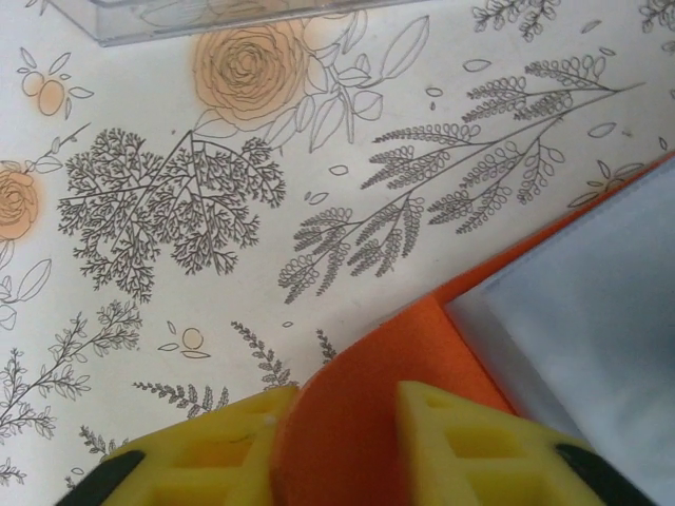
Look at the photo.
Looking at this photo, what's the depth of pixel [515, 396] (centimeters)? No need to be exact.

10 cm

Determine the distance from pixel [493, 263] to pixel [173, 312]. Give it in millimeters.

101 mm

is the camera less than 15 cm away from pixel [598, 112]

Yes

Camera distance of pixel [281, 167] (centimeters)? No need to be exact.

13 cm

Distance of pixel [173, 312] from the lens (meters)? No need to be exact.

0.14 m

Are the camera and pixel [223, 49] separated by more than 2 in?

Yes

